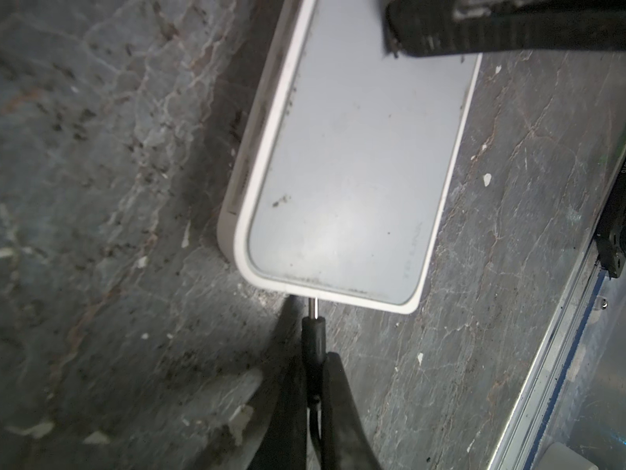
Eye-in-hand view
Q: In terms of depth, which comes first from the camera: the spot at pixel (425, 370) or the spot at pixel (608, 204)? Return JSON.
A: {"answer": "spot at pixel (425, 370)"}
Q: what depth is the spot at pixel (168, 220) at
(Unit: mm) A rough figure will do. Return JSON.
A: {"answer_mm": 72}
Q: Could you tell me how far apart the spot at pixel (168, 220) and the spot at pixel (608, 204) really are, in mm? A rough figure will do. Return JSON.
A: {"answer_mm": 374}
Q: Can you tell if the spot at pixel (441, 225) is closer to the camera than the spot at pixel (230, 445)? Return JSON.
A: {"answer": false}
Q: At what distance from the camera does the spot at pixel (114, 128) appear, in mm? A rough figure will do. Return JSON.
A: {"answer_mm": 63}
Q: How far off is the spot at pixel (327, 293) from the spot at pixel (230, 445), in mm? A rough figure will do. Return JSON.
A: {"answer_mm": 60}
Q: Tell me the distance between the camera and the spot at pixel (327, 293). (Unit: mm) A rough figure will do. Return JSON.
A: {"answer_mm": 76}
